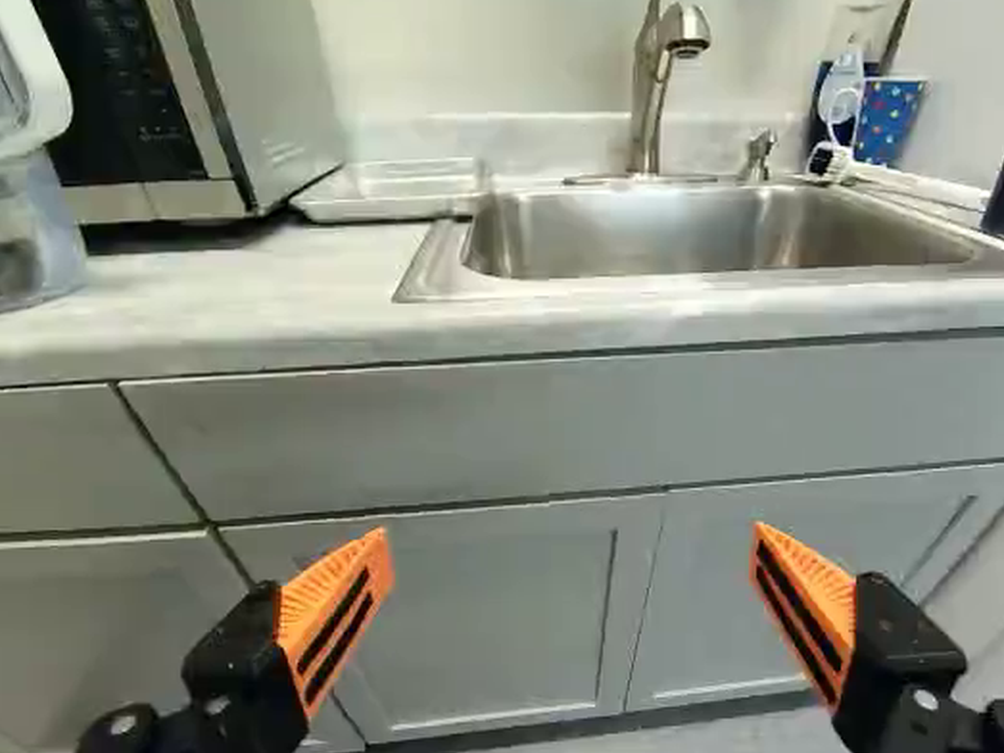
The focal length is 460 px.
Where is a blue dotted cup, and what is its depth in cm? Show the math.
Position in the image: (891, 98)
Edge pixels: (860, 114), (911, 123)
Size in pixels = sqrt((911 - 860)^2 + (123 - 114)^2) = 52 px
Real size: about 7.6 cm
Distance = focal length * real size / size in pixels = 460 * 7.6 / 52 = 67.2 cm
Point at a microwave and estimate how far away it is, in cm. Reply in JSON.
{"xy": [189, 52], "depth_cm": 37.3}
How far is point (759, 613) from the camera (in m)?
0.657
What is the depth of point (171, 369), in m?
0.339
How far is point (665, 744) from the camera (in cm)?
83.0
